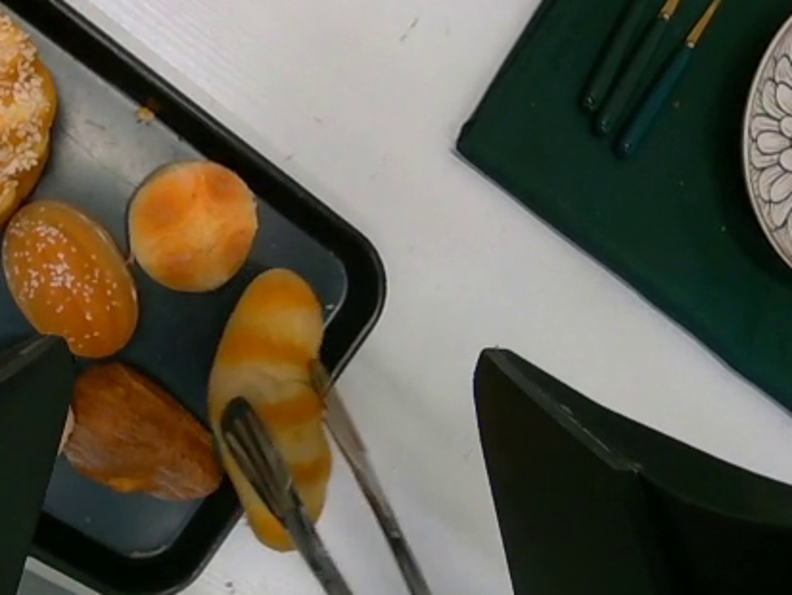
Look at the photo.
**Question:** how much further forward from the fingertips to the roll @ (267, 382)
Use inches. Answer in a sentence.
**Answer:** Counting only the direction the gripper points, the roll @ (267, 382) is ahead of the jaw tips by 3.9 in.

